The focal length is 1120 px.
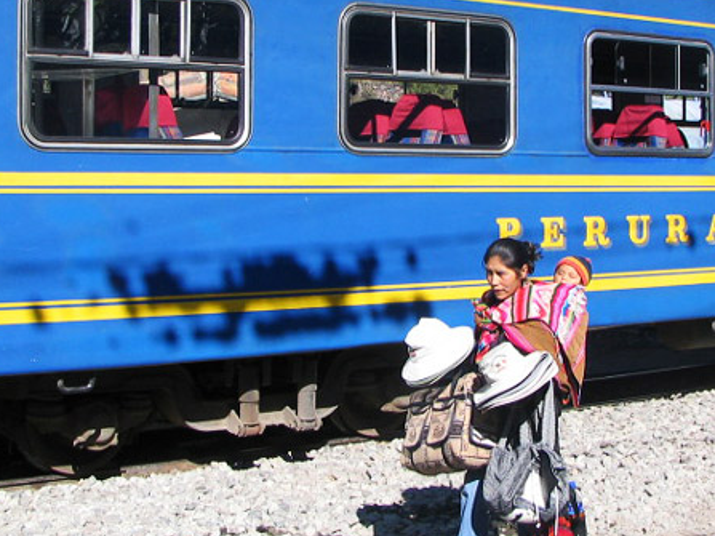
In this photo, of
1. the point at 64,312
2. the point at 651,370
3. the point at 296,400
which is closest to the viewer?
the point at 64,312

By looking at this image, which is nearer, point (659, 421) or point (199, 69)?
point (199, 69)

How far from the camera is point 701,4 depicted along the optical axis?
26.2 feet

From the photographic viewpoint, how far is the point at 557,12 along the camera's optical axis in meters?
7.32

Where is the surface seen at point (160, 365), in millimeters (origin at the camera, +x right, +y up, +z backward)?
(-1112, -551, -6465)

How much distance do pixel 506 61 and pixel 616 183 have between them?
1.25 meters

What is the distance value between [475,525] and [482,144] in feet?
9.94

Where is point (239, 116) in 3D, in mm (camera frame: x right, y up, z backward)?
(-662, 854, -6304)

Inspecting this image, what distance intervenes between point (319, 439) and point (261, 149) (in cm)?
219

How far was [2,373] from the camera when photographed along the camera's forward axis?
19.0 feet

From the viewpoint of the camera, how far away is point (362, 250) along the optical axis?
22.0 feet

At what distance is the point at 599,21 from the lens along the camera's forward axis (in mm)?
7506

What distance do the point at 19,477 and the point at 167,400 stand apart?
1001mm

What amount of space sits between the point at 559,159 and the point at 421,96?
1127 mm

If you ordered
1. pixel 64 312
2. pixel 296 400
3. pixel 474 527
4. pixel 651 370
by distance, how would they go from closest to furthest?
1. pixel 474 527
2. pixel 64 312
3. pixel 296 400
4. pixel 651 370

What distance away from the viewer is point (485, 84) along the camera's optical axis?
23.2 ft

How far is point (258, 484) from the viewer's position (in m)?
6.60

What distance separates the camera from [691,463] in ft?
22.7

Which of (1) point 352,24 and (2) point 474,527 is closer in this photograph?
(2) point 474,527

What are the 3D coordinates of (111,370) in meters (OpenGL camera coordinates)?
(-1.38, -0.57, -6.42)

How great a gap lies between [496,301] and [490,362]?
1.10ft

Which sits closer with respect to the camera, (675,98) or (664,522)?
(664,522)

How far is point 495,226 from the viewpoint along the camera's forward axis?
7.13 metres
